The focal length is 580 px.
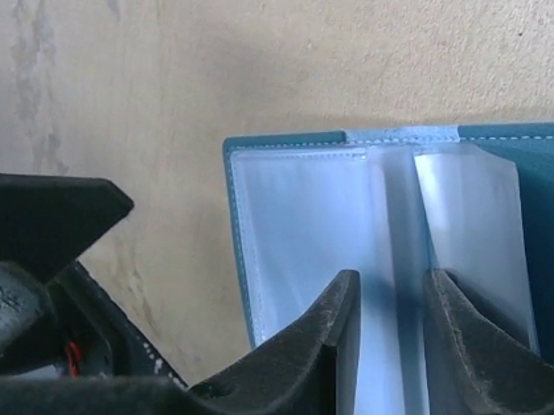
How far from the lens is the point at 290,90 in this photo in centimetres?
18.7

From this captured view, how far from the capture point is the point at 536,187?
0.372ft

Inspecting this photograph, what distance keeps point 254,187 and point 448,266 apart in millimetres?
73

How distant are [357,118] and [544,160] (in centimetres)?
6.3

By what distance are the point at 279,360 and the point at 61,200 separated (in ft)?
0.416

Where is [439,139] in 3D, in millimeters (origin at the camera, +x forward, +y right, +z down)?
(135, 39, -17)

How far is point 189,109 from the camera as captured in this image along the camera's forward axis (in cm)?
24.6

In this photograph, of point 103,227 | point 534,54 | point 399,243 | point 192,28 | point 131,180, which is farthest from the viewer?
point 131,180

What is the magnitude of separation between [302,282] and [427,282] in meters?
0.050

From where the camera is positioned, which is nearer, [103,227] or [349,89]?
[349,89]

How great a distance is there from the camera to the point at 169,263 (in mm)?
296

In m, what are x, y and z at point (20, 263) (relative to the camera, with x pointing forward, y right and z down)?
(0.202, -0.080, 0.018)

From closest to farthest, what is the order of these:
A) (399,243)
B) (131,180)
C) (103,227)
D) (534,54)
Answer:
(534,54)
(399,243)
(103,227)
(131,180)

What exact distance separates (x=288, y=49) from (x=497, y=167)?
9.0 cm

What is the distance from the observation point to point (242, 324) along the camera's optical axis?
0.806 feet

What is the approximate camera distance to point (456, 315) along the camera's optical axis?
0.104 m

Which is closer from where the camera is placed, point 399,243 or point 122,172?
point 399,243

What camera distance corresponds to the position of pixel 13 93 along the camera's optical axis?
47.3cm

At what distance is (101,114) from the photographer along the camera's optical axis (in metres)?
0.332

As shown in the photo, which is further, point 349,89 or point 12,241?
point 12,241

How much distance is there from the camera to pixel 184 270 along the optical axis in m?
0.282

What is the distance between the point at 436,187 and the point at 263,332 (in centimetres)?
8.9

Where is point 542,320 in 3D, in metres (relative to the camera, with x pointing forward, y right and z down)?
(0.118, 0.059, 0.025)
